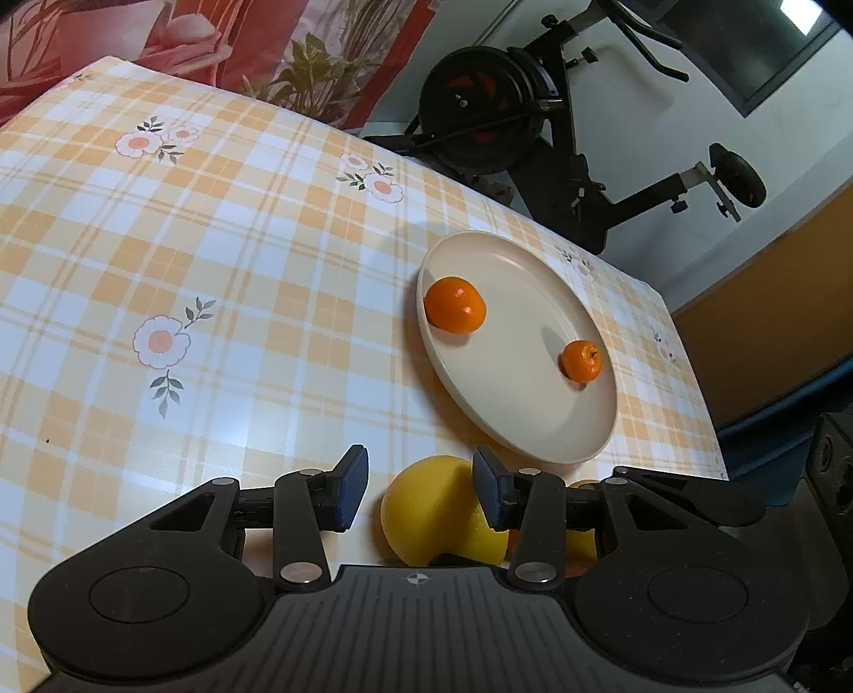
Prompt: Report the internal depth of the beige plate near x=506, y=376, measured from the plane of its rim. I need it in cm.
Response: 2.1cm

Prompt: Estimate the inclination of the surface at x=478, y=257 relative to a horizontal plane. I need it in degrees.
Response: 34°

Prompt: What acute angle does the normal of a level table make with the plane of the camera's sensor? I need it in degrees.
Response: 46°

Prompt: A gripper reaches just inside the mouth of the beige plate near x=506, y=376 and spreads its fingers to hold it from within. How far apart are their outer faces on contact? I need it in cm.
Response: 18.4cm

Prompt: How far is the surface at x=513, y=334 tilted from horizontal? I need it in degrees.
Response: 3°

